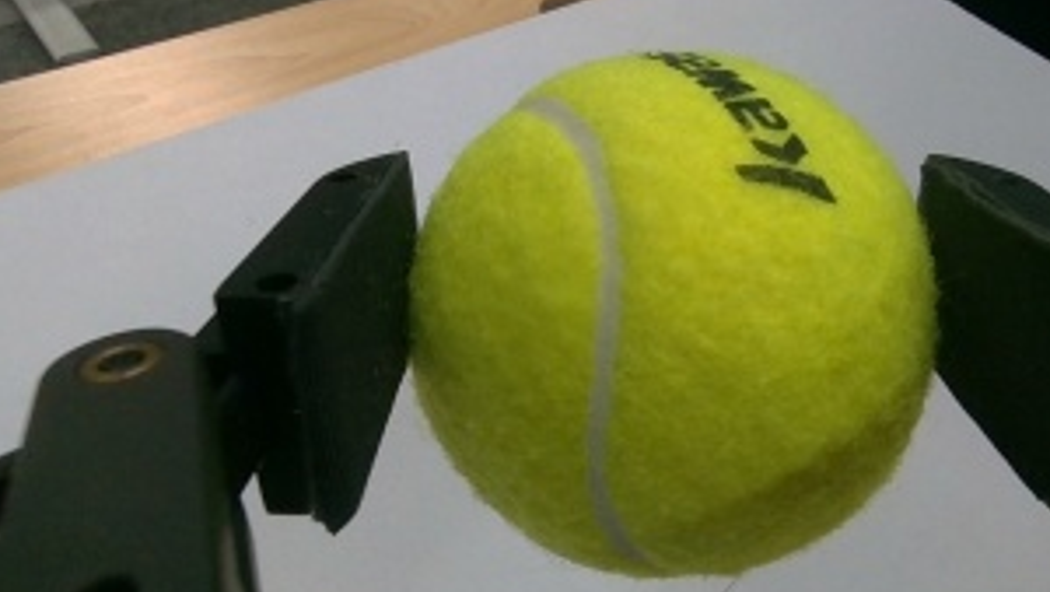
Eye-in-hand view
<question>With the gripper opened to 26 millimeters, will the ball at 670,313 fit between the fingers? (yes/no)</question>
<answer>No.</answer>
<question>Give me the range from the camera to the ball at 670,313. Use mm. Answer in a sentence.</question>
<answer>Its depth is about 65 millimeters.</answer>
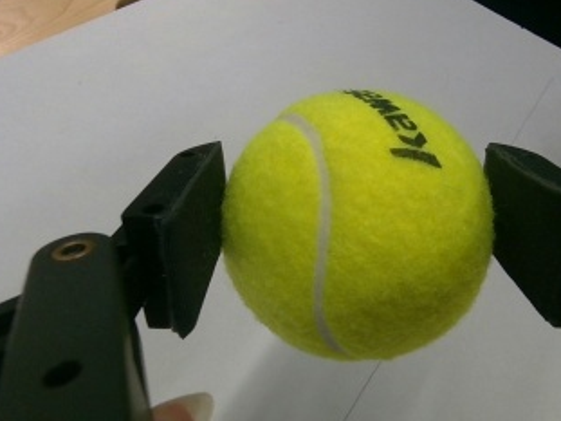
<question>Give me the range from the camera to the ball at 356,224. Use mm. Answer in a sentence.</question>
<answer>Its depth is about 64 millimeters.</answer>
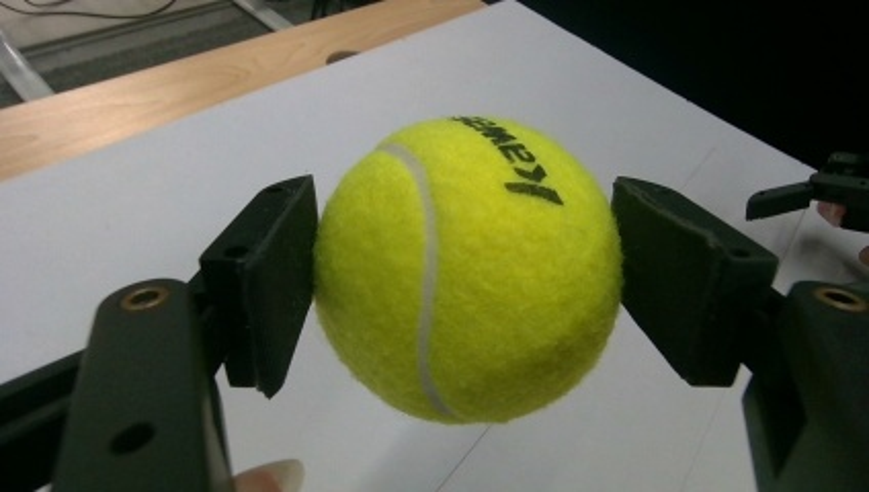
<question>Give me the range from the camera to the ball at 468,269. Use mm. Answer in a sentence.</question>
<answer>Its depth is about 65 millimeters.</answer>
